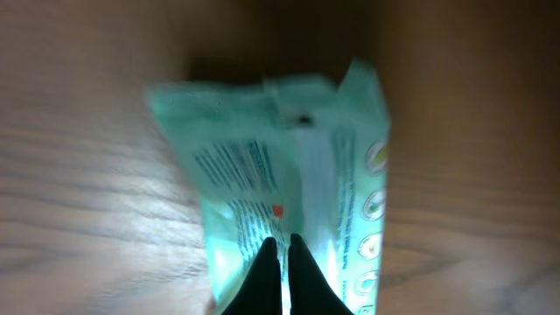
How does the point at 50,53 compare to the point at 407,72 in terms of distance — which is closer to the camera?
the point at 50,53

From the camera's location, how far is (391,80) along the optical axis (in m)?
0.126

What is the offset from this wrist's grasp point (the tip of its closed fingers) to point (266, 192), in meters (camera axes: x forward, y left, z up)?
(0.021, 0.004, 0.020)

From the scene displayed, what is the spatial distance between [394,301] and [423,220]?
0.051 m

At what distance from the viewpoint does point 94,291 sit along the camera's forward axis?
4.95 inches

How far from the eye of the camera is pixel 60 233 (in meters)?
0.117

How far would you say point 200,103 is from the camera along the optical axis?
4.21 inches

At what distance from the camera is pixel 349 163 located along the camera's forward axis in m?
0.121

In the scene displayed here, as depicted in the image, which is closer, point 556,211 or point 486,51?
point 486,51

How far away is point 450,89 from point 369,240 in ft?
0.265

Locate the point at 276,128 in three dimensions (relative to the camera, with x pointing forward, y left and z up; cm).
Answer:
(10.9, 0.0, 1.1)

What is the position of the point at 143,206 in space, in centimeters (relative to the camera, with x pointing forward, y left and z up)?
(12.0, 5.7, -2.1)

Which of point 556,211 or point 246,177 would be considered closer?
point 246,177

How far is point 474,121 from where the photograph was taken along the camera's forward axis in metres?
0.139

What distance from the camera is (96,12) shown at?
0.100m

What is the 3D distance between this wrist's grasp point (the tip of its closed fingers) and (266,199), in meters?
0.028

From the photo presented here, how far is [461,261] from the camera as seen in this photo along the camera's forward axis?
16.1cm

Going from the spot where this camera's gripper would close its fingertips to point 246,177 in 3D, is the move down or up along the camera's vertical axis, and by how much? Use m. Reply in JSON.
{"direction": "up", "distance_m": 0.026}

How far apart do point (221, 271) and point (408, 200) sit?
0.320 ft

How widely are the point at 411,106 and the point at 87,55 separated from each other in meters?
0.135

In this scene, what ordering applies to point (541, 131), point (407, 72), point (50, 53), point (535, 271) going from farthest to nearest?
1. point (535, 271)
2. point (541, 131)
3. point (407, 72)
4. point (50, 53)

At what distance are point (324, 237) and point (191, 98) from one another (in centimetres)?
8.0

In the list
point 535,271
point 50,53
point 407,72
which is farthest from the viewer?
point 535,271

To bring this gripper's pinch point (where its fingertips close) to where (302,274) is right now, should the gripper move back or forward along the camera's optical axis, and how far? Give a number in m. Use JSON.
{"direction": "back", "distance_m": 0.028}

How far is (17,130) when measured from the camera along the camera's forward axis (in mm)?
104

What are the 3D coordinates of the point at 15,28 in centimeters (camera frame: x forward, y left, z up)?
(9.7, 9.0, 4.4)

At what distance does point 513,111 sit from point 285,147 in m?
0.121
